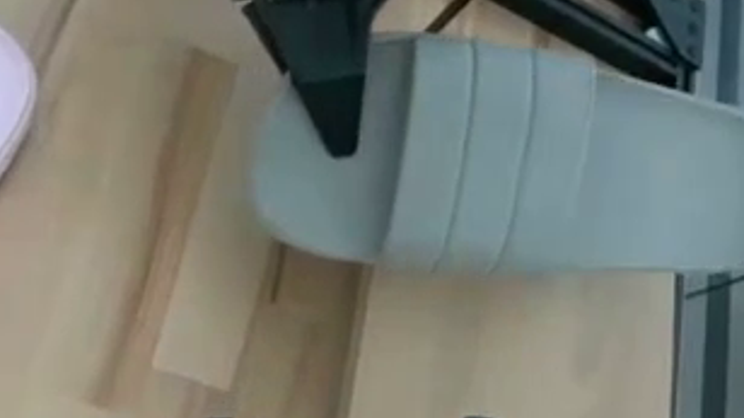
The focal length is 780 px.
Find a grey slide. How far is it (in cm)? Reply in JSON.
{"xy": [539, 167], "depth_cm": 32.3}
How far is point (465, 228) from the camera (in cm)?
32.9
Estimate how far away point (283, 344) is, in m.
0.41
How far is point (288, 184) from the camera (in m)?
0.34
